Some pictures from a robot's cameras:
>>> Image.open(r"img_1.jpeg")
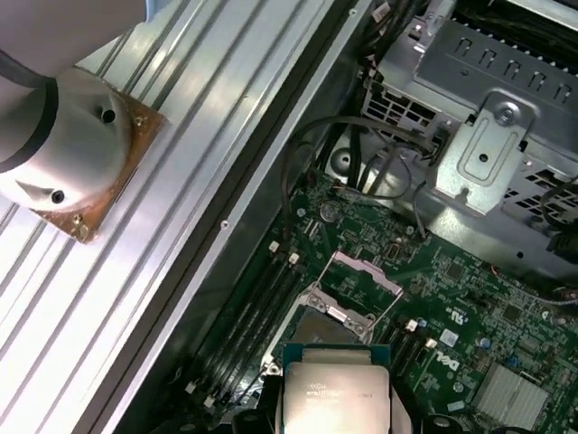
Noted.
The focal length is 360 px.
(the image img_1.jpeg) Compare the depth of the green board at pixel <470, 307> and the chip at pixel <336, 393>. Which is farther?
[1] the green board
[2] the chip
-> [1] the green board
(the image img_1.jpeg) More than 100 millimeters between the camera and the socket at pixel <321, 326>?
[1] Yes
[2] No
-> [1] Yes
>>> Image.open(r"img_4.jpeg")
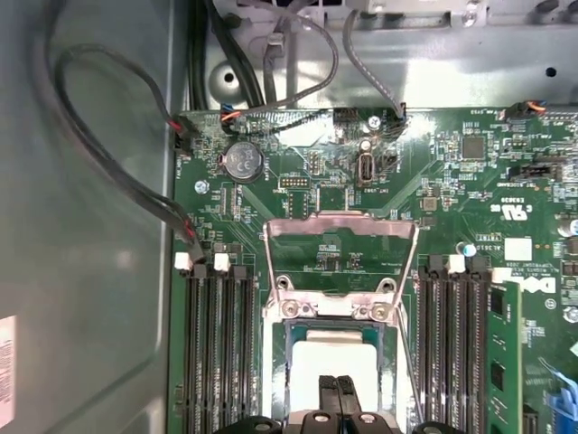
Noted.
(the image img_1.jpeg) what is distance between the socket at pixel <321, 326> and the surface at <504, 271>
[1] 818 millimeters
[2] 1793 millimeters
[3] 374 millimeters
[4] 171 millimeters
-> [4] 171 millimeters
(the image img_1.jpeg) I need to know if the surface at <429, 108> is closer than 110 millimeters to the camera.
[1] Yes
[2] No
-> [2] No
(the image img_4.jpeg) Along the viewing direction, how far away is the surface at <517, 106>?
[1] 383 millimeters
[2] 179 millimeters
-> [2] 179 millimeters
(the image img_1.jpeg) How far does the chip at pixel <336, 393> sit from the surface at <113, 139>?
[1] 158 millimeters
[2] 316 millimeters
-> [2] 316 millimeters
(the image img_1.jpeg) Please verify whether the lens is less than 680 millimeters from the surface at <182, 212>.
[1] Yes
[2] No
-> [1] Yes
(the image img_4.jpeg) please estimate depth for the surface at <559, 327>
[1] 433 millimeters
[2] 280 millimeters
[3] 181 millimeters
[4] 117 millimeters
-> [3] 181 millimeters
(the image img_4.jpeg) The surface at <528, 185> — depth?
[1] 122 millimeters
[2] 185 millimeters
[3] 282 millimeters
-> [2] 185 millimeters
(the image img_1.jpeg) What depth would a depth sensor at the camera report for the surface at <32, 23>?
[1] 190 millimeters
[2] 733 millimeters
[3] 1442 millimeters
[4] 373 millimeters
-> [1] 190 millimeters
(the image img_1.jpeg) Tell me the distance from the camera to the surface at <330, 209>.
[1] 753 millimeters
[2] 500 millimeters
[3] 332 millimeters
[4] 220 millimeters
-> [3] 332 millimeters
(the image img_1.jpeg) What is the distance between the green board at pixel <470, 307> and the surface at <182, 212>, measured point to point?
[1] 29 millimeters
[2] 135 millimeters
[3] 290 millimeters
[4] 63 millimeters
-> [3] 290 millimeters
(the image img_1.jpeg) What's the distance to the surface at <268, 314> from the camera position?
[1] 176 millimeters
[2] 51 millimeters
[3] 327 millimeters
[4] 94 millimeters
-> [3] 327 millimeters
